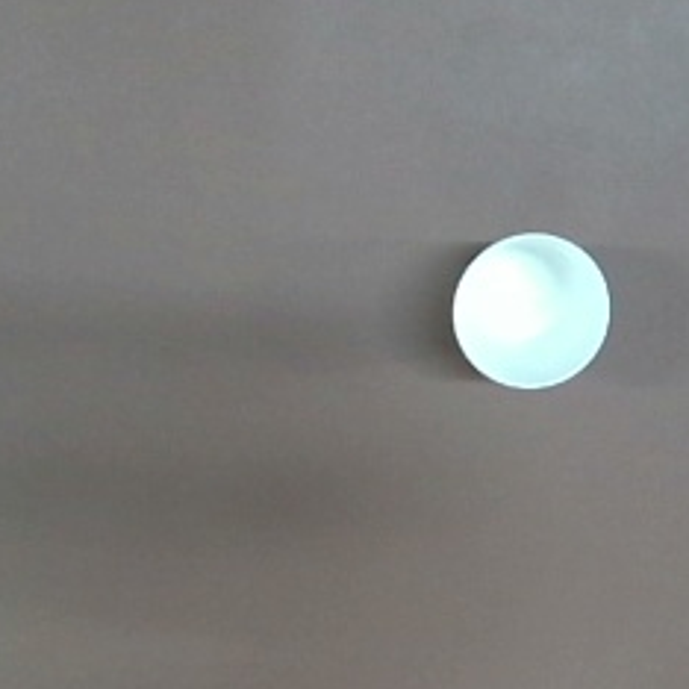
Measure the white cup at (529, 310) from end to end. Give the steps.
Physical size ≈ 7.8 cm
Endpoints: (454, 310), (608, 310)
Size in the image = 608 − 454 = 154 px
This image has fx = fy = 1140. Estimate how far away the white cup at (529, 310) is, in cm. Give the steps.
Depth = focal length × physical size / size in the image = 1140 × 7.8 / 154 = 57.7 cm
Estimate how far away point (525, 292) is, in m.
0.612
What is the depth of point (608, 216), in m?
0.632
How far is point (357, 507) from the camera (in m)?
0.658
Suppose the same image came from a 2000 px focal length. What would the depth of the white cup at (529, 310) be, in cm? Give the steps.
Depth = focal length × physical size / size in the image = 2000 × 7.8 / 154 = 101.3 cm
